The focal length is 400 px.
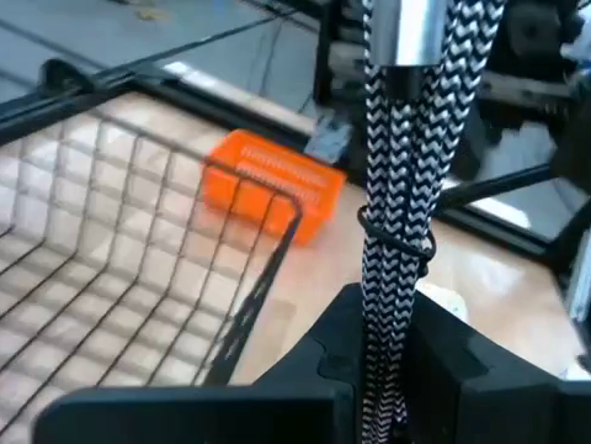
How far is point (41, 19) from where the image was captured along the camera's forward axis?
2.89 m

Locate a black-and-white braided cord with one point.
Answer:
(397,222)

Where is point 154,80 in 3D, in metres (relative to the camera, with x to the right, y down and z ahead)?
(-0.218, -0.221, 0.648)

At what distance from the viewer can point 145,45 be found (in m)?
3.10

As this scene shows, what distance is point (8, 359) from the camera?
28.4cm

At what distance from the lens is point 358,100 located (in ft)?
0.69

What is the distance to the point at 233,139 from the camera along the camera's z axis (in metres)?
0.51

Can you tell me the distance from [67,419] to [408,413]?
0.07 meters

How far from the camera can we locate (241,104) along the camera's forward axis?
698 mm

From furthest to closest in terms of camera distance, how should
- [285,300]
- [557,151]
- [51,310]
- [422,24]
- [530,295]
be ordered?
1. [530,295]
2. [285,300]
3. [51,310]
4. [557,151]
5. [422,24]

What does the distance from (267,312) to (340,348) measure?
31.7 centimetres

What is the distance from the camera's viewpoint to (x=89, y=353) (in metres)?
0.30

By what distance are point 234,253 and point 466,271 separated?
32.1 cm

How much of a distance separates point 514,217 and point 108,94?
0.70m

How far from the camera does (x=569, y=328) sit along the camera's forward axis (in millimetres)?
504

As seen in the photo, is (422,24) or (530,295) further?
(530,295)

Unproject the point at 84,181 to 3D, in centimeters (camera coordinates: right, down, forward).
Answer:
(-22.0, -4.2, 44.2)

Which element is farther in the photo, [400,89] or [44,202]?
[44,202]
